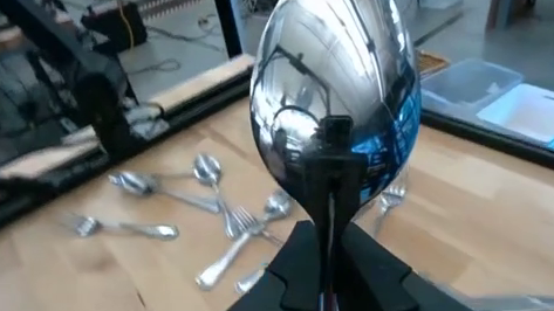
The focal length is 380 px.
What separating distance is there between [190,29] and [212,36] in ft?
1.34

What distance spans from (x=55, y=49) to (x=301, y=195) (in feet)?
1.99

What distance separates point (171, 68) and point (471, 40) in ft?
8.05

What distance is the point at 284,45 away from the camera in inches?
4.00

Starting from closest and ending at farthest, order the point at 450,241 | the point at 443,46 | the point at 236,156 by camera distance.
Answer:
the point at 450,241, the point at 236,156, the point at 443,46

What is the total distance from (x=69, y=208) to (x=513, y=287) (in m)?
0.61

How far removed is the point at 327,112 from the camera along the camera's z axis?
3.79 inches

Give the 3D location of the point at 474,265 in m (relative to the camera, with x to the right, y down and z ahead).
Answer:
(0.211, 0.118, 0.391)

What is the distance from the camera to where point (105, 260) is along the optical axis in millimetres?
496

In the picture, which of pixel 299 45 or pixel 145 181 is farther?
pixel 145 181

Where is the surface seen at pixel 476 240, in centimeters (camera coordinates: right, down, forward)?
(22.7, 9.7, 41.8)

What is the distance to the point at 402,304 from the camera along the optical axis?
0.06 m

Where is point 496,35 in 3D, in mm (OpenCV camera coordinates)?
(1702, -931, 2917)

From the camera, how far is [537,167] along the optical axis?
1.608 ft

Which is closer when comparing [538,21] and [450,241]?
[450,241]

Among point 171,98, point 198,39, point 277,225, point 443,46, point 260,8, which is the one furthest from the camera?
point 260,8

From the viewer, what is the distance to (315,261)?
0.250 ft

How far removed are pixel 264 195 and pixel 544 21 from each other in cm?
340.4

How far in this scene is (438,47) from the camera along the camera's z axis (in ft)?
9.59

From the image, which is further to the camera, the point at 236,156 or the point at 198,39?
the point at 198,39

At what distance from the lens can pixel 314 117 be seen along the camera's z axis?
97 mm

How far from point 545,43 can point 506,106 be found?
4.793 ft

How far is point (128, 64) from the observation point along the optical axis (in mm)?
3637
